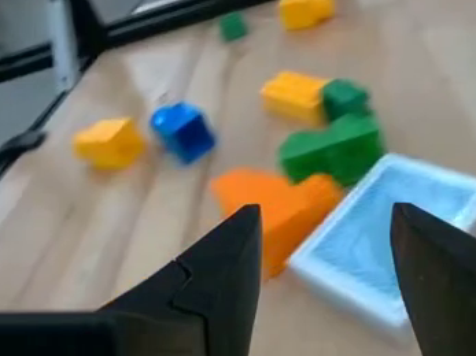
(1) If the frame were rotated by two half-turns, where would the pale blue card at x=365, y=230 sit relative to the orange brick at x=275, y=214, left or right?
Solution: Right
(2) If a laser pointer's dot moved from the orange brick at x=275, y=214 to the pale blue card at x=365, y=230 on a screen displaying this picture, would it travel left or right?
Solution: Right
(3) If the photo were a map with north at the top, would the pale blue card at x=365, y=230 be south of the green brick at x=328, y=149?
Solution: Yes
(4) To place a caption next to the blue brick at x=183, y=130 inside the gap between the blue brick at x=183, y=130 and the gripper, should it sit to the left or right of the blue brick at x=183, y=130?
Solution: Right
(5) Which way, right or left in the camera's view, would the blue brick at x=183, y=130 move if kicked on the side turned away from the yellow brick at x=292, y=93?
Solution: Right
